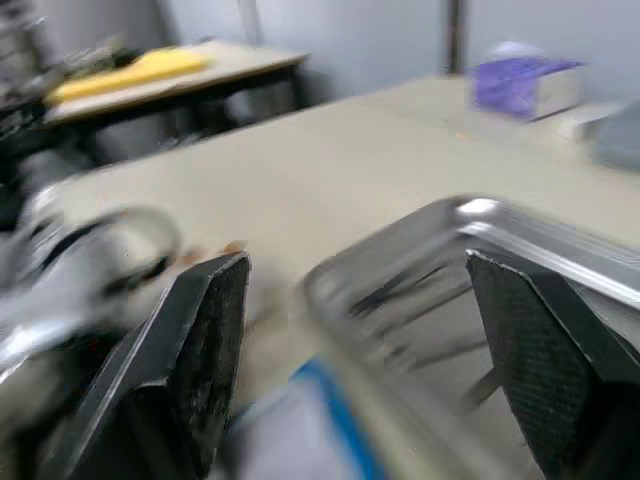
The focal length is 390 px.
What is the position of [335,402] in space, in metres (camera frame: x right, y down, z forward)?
(0.010, 0.095, 0.224)

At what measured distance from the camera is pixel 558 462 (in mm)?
65

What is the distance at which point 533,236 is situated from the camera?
300mm

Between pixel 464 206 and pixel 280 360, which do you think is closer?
pixel 280 360

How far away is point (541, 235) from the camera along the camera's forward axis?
295mm

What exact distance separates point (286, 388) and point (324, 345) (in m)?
0.039

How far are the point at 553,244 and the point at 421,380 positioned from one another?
15.2cm

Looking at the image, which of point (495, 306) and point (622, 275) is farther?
point (622, 275)

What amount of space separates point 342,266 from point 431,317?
7.7cm

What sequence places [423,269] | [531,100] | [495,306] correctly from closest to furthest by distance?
[495,306], [423,269], [531,100]

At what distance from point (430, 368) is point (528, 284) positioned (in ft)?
0.580

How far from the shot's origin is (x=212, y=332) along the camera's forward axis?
0.235 ft

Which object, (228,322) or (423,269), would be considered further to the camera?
(423,269)

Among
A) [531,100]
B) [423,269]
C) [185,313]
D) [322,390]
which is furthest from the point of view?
[531,100]

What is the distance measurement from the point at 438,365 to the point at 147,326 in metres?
0.208

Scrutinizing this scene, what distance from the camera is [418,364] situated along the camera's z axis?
9.32 inches

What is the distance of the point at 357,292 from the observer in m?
0.294

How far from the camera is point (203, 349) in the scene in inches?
2.64

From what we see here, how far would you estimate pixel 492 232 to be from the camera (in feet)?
1.058

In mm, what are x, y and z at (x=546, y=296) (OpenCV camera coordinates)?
(41, 11, 69)

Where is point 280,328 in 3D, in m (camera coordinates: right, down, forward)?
(-0.027, 0.066, 0.280)

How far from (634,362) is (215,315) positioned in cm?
6.9

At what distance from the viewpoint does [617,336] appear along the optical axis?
0.062 meters
